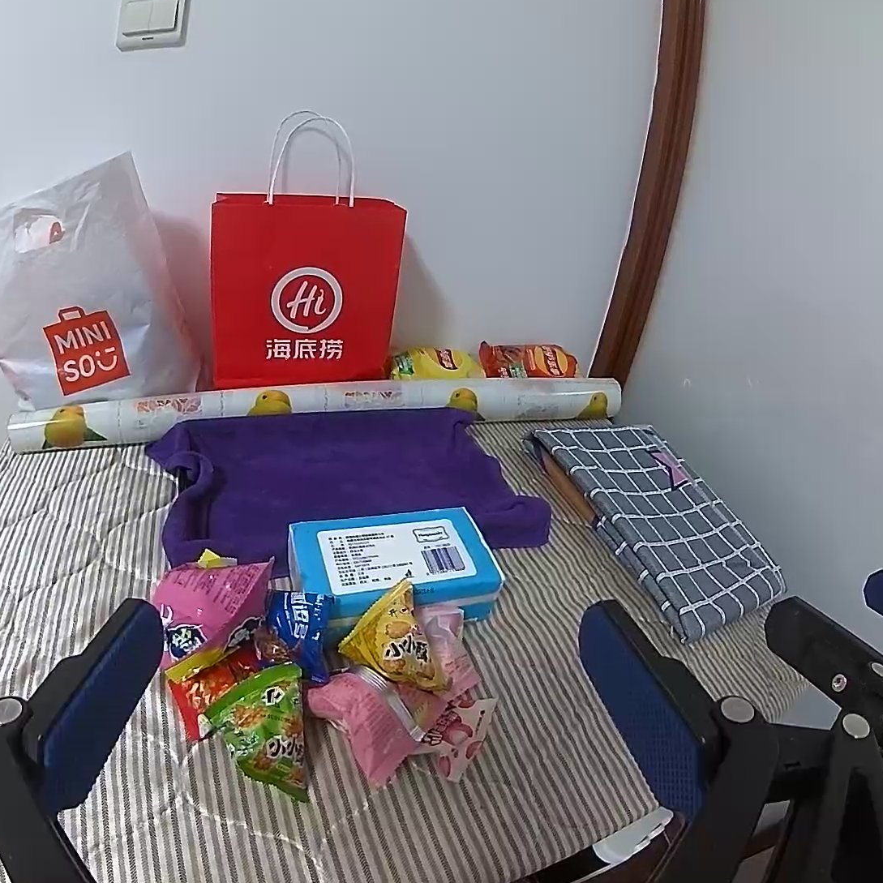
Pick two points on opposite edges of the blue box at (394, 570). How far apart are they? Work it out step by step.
Physical span ≈ 16.1 cm
Opposite edges: (292, 581), (496, 561)
Span in pixels = √((496 - 292)² + (581 - 561)²) = 205 px
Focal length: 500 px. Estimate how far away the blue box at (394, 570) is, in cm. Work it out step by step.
Depth = focal length · physical span / span in pixels = 500 · 16.1 / 205 = 39.3 cm
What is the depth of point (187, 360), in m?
0.585
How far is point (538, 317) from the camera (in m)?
0.805
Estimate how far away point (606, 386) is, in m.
0.727
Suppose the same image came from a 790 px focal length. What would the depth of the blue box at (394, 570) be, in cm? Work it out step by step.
Depth = focal length · physical span / span in pixels = 790 · 16.1 / 205 = 62.0 cm
